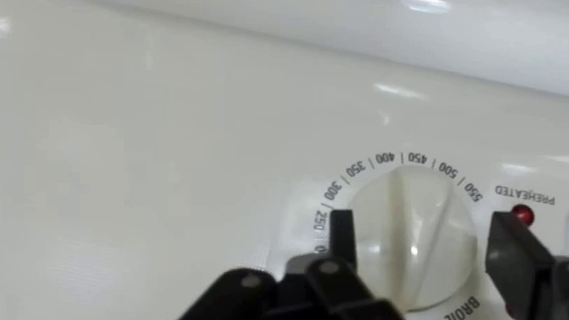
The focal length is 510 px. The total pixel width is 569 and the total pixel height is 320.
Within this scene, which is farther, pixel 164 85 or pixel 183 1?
pixel 183 1

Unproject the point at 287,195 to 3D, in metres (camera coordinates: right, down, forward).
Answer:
(0.001, 0.014, 0.198)

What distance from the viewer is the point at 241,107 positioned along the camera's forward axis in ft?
0.70

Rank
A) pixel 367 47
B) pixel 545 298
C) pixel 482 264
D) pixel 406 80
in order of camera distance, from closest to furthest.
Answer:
pixel 545 298 < pixel 482 264 < pixel 406 80 < pixel 367 47

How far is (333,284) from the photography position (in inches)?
4.54

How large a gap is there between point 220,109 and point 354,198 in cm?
6.8

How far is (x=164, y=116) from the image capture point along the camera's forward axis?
0.698 feet

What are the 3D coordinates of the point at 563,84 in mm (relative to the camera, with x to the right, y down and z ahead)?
(179, -49, 316)

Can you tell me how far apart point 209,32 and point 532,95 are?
0.14 m

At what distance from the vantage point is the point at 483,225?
191mm

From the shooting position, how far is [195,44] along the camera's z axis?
8.95 inches

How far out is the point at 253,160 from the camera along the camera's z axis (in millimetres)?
204

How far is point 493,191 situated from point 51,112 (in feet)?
0.59

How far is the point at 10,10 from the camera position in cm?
23.4

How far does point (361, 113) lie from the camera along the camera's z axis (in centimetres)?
21.2

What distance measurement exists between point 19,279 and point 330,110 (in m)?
0.13

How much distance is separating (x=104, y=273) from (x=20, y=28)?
116mm

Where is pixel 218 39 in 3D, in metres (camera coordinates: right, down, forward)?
(-0.028, -0.052, 0.229)

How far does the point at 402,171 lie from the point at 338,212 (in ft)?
0.16

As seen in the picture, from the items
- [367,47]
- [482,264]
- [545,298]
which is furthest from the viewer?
[367,47]

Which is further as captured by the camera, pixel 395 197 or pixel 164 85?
pixel 164 85

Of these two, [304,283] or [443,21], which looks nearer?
[304,283]

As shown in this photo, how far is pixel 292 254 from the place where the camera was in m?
0.19
